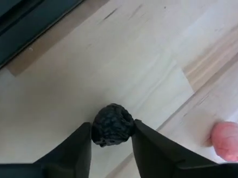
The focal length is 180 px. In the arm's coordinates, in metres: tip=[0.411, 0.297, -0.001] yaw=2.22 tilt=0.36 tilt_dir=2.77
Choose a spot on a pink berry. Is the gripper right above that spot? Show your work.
Pink berry: at (232, 141)
Spot straight below the gripper: (111, 128)
Error right in the picture ≈ 0.087 m
Error up in the picture ≈ -0.013 m
Picture right, in the arm's axes = (cos(yaw), sin(yaw)) = (cos(2.22), sin(2.22)) = (-0.605, 0.797)
Picture up, in the arm's axes = (-sin(yaw), cos(yaw)) = (-0.797, -0.605)
Move = error right × picture right + error up × picture up = 0.087 × (-0.605, 0.797) + (-0.013) × (-0.797, -0.605) = (-0.042, 0.077) m
New position = tip + move = (0.411, 0.297) + (-0.042, 0.077) = (0.369, 0.374) m
Distance to move = √((-0.042)² + 0.077²) = 0.088 m
Lined up (within 0.02 m)? 0.088 ≥ 0.02, so no
